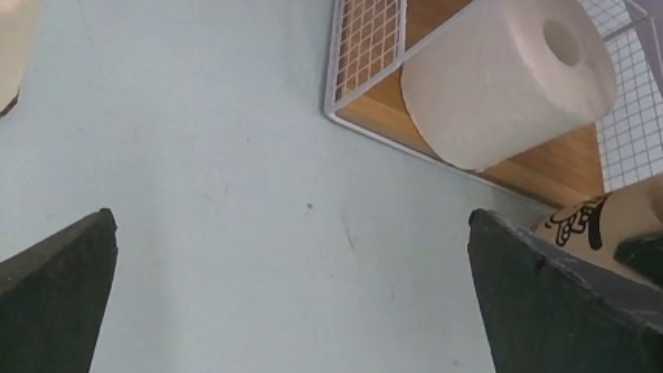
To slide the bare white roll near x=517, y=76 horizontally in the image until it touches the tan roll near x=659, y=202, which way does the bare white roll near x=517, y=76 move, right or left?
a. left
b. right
b. right
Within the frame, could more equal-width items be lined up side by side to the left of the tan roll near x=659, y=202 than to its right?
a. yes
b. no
a. yes
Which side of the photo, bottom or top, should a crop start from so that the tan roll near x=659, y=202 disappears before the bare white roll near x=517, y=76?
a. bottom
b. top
a. bottom
